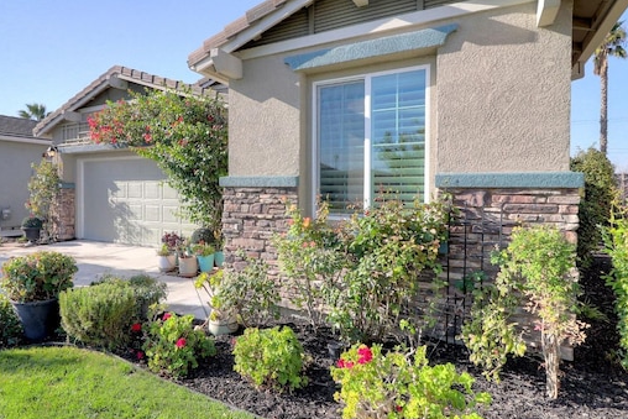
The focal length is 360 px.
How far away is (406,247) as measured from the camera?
13.2 ft

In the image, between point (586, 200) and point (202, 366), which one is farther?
point (586, 200)

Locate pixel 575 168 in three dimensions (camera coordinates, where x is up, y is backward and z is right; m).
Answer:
(0.96, -8.80, 5.97)

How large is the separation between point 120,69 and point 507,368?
454 inches

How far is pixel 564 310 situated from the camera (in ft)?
11.3

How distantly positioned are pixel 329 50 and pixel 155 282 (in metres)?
4.33

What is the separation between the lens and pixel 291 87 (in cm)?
547

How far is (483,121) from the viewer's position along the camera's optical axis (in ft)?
14.6

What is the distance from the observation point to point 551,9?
3964mm

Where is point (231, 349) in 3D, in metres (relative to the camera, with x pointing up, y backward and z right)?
(-1.72, -4.45, -1.03)

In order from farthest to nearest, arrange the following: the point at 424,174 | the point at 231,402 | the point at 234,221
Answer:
the point at 234,221 > the point at 424,174 > the point at 231,402

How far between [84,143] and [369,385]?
40.3 ft

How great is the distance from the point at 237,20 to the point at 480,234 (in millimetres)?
4602

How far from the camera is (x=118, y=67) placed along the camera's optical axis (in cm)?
1021

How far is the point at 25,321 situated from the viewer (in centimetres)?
457

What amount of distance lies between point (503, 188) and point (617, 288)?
1.39 metres

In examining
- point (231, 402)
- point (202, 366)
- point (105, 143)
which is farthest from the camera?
point (105, 143)

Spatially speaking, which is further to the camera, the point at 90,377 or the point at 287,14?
the point at 287,14

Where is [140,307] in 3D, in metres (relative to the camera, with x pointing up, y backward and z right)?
(-1.31, -4.74, -2.35)

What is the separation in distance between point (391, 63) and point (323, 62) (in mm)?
952

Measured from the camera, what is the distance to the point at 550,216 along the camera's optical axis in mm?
4217

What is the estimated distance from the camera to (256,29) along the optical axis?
5.39 meters

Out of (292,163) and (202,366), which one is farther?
(292,163)
